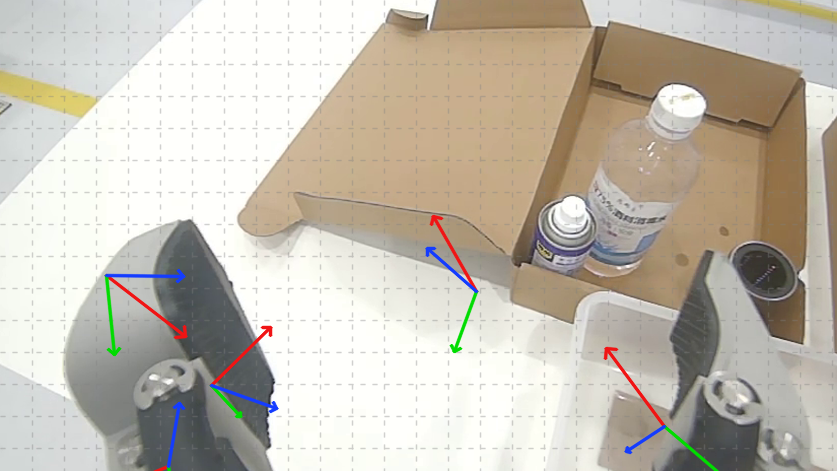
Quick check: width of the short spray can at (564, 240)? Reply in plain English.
Just about 40mm.
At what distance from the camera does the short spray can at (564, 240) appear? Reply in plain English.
It's roughly 343mm from the lens.
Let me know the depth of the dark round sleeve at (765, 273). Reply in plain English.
It's about 362mm away.
